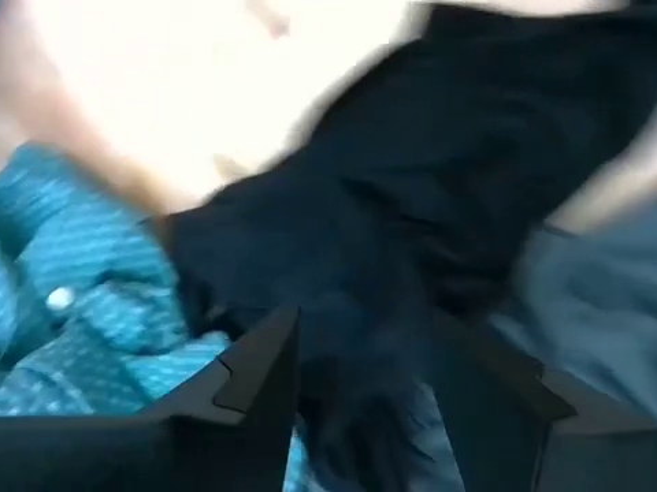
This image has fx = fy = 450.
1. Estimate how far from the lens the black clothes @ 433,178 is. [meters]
0.193 meters
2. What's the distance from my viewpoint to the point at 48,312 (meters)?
0.252 meters
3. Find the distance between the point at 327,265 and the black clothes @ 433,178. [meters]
0.063 meters
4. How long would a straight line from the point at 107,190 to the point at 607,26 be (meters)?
0.281 meters
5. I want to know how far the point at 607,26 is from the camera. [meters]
0.169 meters
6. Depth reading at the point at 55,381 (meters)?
0.229 meters
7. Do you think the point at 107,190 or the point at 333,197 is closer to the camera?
the point at 333,197
